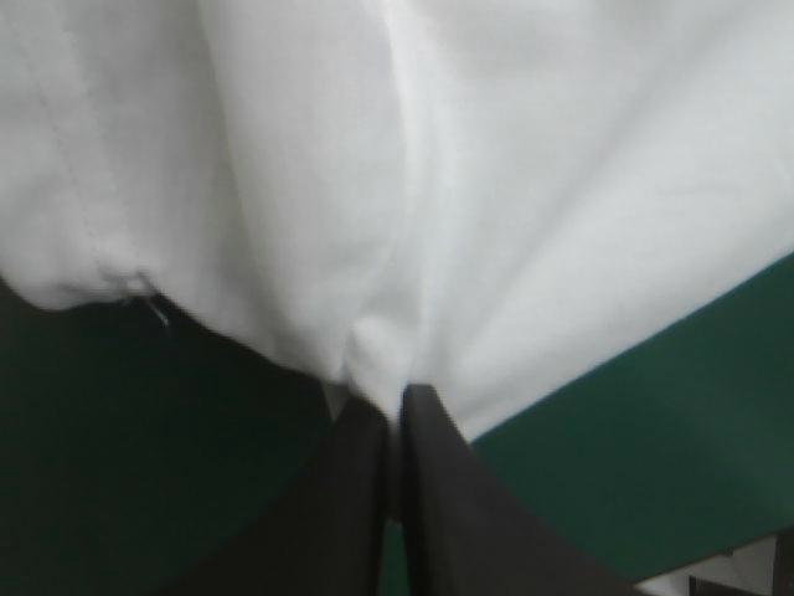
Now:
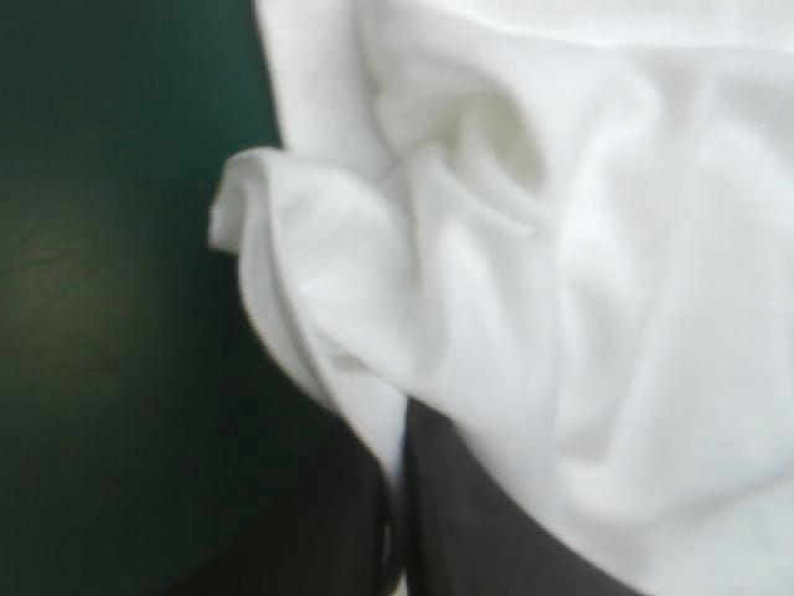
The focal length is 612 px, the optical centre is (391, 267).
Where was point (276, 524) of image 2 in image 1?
on the gripper
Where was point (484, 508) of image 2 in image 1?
on the gripper
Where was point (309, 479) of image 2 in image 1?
on the gripper
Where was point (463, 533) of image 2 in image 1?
on the gripper
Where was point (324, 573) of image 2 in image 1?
on the gripper
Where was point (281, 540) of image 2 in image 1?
on the gripper
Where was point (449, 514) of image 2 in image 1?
on the gripper
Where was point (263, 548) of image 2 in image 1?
on the gripper
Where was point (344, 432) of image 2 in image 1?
on the gripper
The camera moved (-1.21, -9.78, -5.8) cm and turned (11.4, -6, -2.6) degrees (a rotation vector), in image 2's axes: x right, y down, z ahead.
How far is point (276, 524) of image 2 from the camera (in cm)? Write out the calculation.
Same point in image 1: it moves with the camera, so can't triangulate
Depth ~ 7.2 cm
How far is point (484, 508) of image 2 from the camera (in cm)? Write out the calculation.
Same point in image 1: it moves with the camera, so can't triangulate
Depth ~ 7.6 cm
